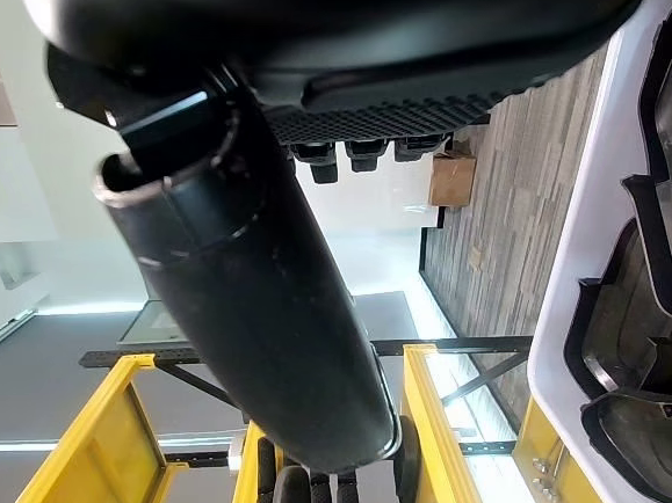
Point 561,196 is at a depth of 47 in.
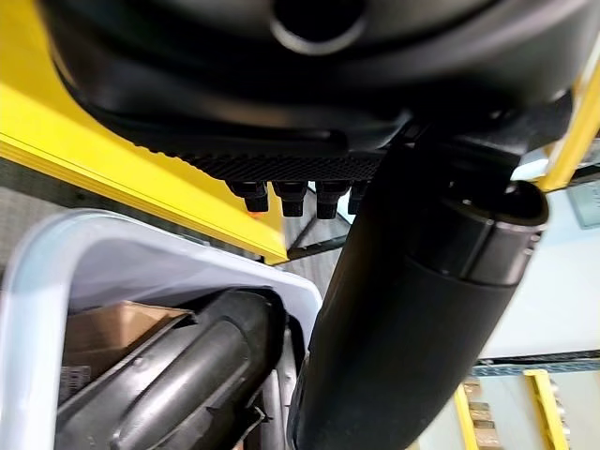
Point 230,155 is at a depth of 3 in.
